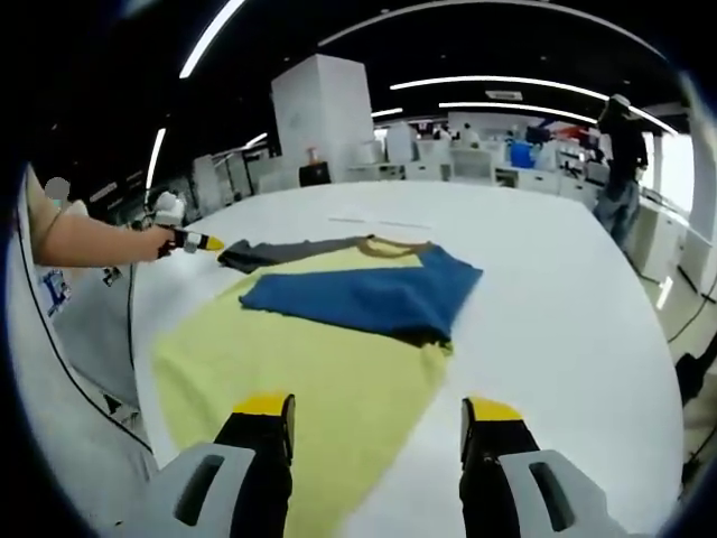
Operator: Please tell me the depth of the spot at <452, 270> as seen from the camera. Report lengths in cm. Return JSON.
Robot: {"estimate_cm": 30.1}
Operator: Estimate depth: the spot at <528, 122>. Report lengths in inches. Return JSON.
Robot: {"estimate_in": 157.3}
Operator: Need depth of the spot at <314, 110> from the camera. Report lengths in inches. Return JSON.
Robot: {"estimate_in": 92.5}
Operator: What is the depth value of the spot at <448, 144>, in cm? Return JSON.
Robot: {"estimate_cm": 205.0}
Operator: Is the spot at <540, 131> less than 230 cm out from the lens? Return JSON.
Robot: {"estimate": false}
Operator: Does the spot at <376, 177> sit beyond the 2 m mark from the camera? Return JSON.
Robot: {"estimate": true}
